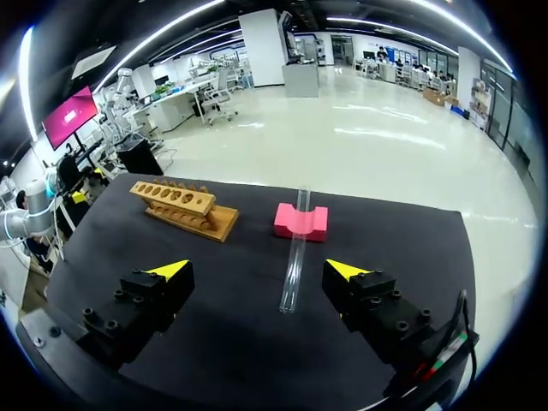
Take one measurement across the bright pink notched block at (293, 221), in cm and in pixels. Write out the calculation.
Physical size ≈ 7.8 cm
Edge pixels: (275, 219), (326, 225)
Apparent size = √((326 - 275)² + (225 - 219)²) = 51 px
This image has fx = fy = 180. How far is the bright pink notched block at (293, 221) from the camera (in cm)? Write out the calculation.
Distance from the camera = focal length × physical size / apparent size = 180 × 7.8 / 51 = 27.5 cm
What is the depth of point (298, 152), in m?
1.896
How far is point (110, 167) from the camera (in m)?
1.771
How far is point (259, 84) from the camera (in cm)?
437.1
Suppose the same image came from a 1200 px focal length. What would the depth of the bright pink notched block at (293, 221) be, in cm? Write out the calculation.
Distance from the camera = focal length × physical size / apparent size = 1200 × 7.8 / 51 = 183.5 cm
